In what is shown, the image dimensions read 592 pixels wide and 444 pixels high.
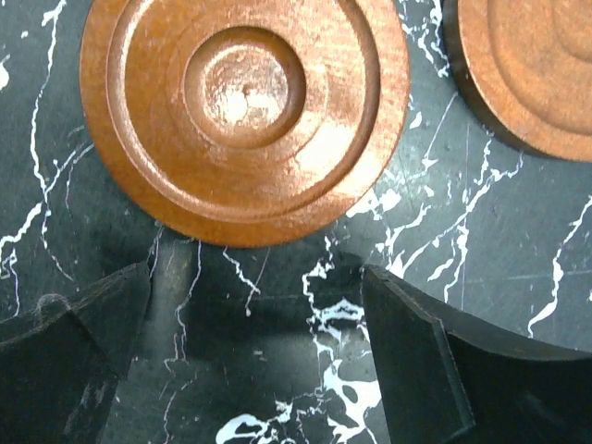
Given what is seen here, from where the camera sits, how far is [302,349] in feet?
0.53

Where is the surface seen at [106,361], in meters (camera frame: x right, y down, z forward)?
(-0.053, 0.039, 0.108)

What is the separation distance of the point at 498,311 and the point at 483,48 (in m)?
0.10

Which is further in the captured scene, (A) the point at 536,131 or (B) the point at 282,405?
(B) the point at 282,405

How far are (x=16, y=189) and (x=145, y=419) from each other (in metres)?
0.10

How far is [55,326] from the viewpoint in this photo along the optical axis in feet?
0.27

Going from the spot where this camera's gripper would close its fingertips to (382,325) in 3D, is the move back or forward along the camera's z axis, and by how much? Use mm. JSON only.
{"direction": "back", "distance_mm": 24}

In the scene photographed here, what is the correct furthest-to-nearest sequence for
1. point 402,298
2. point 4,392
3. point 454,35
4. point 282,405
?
point 282,405
point 454,35
point 402,298
point 4,392

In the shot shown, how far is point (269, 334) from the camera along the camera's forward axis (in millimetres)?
160

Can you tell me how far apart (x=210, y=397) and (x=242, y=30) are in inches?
5.51

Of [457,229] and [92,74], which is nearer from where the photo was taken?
[92,74]

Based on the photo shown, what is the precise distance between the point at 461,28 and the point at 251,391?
156 millimetres

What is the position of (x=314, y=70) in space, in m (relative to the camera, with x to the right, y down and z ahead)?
(0.006, -0.051, 0.136)

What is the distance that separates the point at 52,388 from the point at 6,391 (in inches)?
0.61

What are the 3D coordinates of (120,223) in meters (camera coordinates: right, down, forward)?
(-0.065, 0.001, 0.146)

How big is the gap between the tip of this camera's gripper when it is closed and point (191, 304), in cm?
2.8

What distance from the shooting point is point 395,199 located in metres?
0.16

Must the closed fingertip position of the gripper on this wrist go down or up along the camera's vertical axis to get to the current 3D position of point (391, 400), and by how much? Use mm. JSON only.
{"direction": "down", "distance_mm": 32}

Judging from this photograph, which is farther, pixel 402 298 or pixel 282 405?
pixel 282 405

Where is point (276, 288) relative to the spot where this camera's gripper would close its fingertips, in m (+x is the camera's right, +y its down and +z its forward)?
(0.008, 0.007, 0.008)

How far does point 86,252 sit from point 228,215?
57 millimetres

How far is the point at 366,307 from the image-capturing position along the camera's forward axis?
14.4 centimetres

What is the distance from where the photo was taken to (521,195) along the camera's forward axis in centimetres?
16.1

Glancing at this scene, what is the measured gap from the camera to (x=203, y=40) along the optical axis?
0.13 m

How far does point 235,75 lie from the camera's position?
0.446ft

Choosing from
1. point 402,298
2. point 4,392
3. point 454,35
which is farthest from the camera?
point 454,35

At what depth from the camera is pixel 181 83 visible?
134mm
